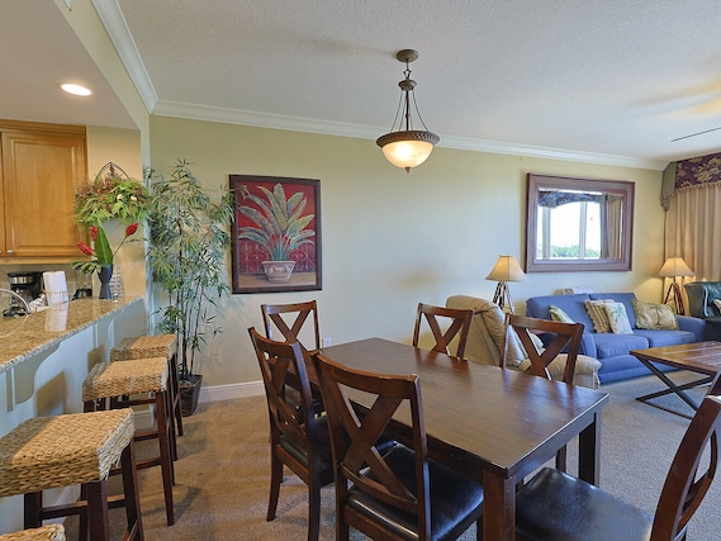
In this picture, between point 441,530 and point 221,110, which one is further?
point 221,110

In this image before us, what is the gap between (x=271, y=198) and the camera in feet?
11.6

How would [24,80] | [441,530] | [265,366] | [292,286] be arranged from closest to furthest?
[441,530] → [265,366] → [24,80] → [292,286]

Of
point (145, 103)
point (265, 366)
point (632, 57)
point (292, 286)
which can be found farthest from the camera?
point (292, 286)

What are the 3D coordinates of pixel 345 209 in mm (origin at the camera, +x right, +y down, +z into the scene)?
(-151, -616, 3814)

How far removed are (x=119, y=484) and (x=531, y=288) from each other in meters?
4.49

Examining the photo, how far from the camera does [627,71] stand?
2.65 metres

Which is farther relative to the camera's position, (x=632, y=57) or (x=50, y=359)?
(x=632, y=57)

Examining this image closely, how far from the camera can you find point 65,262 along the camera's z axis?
2.80 m

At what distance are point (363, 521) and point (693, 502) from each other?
996 mm

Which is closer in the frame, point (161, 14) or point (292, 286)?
point (161, 14)

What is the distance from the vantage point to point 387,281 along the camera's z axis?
402 cm

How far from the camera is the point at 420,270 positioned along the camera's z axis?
13.7 ft

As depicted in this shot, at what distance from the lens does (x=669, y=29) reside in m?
2.15

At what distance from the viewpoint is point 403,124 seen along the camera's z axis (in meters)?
3.75

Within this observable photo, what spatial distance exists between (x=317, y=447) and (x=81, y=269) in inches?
81.0

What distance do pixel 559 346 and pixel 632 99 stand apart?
251 cm

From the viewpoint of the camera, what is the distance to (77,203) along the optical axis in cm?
258

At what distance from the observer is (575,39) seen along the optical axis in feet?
7.37

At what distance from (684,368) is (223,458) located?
351cm

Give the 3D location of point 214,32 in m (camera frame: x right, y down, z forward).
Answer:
(-0.84, -1.37, 2.17)

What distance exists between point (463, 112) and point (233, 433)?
333 centimetres

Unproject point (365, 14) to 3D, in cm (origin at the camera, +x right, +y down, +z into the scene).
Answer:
(3, -135, 199)
